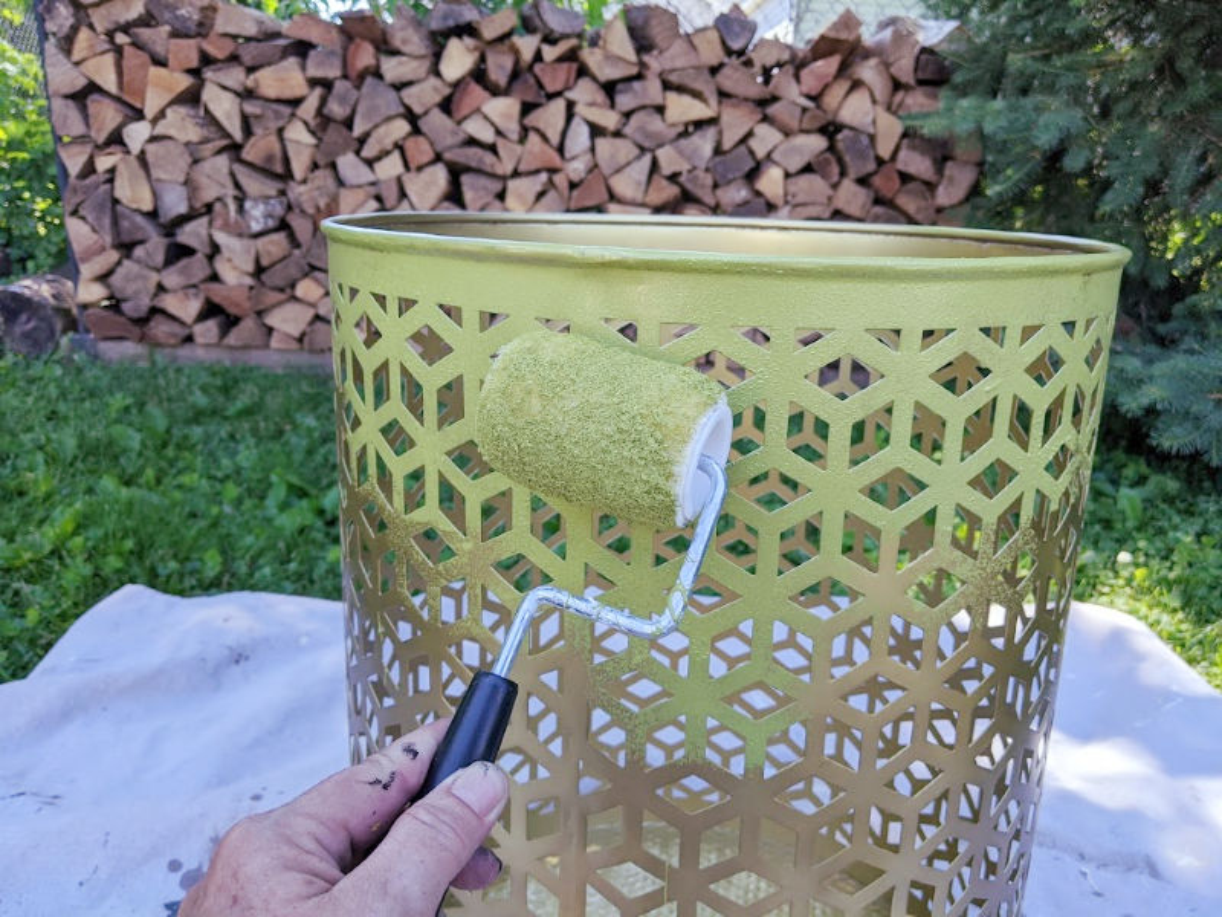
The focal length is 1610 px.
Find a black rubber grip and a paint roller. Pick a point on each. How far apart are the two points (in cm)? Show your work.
Black rubber grip: pixel (474, 728), depth ≈ 54.5 cm
Paint roller: pixel (601, 468), depth ≈ 52.8 cm
Offset across the image ≈ 9.8 cm
Depth offset = 54.5 - 52.8 = 1.7 cm
Total distance = √(offset across the image² + depth offset²) = √(9.8² + 1.7²) = 9.9 cm
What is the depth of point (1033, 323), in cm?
56.9
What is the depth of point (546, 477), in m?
0.543
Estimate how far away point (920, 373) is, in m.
0.552
